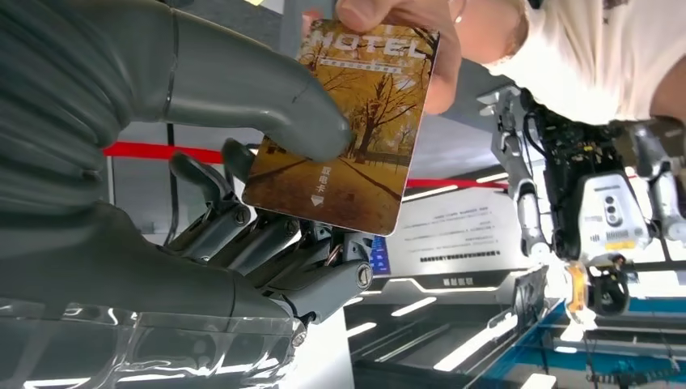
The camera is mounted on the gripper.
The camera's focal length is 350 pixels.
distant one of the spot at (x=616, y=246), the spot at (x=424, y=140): The spot at (x=424, y=140)
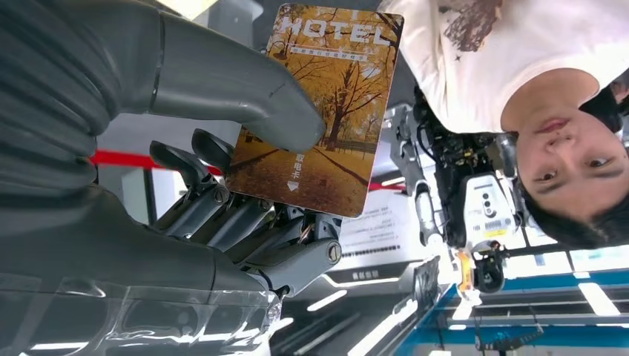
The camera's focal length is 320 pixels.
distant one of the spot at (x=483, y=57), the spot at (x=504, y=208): The spot at (x=504, y=208)
